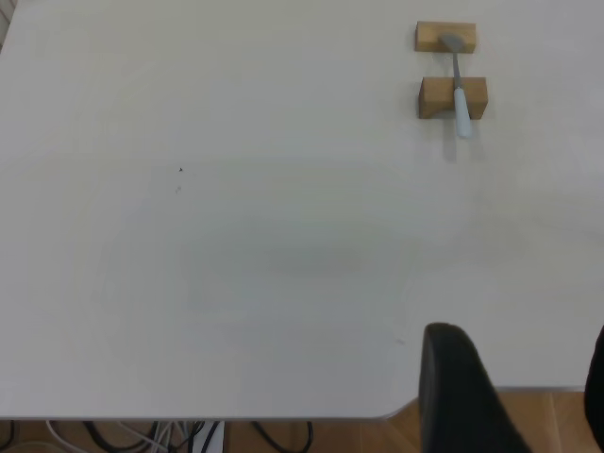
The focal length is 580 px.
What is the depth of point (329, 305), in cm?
49.5
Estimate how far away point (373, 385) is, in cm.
46.5
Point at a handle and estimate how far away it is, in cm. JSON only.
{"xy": [462, 115], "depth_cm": 54.6}
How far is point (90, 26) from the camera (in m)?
0.64
